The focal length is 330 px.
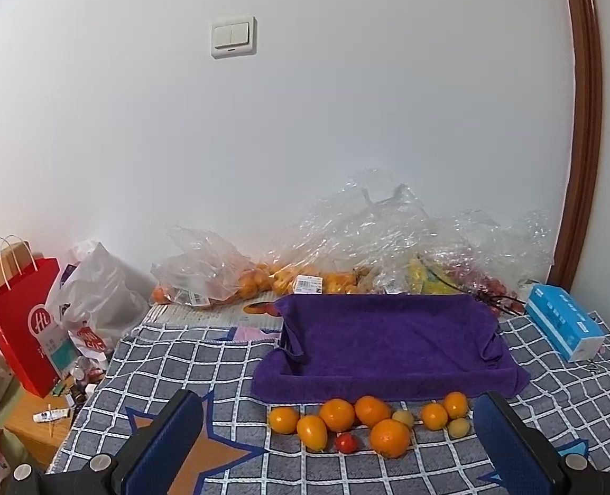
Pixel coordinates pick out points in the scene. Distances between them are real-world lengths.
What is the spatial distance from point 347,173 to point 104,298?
55.6cm

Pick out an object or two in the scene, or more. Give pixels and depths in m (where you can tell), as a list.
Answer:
- red paper bag (22,324)
- purple towel-lined tray (387,345): 0.466 m

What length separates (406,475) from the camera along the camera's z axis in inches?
10.31

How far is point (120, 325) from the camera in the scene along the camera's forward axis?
61.1cm

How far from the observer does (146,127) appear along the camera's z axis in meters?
0.603

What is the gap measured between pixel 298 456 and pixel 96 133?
74.6 centimetres

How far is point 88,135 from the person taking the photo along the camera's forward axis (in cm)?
60.1

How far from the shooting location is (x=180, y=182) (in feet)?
2.118

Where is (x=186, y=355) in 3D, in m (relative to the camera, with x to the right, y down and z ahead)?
(-0.184, 0.156, 0.452)

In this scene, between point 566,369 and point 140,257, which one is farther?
point 140,257

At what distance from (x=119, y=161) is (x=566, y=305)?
93.5cm

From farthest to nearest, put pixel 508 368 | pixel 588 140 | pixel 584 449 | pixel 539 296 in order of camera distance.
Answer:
pixel 588 140, pixel 539 296, pixel 508 368, pixel 584 449

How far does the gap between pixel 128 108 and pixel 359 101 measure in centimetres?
48.4

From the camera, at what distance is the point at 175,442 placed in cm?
7.9

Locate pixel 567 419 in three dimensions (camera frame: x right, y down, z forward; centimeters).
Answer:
(33.2, 20.6, 26.8)

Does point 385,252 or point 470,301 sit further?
point 385,252

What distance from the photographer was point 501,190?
0.628 m

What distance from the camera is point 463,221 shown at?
0.493 metres
